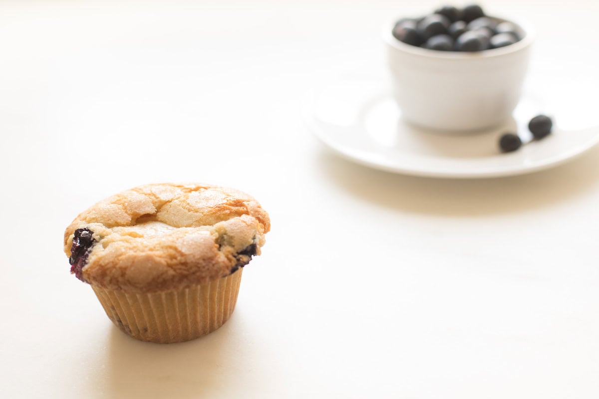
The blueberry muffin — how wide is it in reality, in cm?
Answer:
8.4 centimetres
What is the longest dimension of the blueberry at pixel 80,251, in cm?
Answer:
2.1 centimetres
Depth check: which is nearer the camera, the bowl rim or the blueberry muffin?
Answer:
The blueberry muffin
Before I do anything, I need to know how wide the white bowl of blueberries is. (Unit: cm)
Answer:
7.9 centimetres
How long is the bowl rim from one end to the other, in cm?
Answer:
8.3 centimetres
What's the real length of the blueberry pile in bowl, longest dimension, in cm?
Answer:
7.4 centimetres
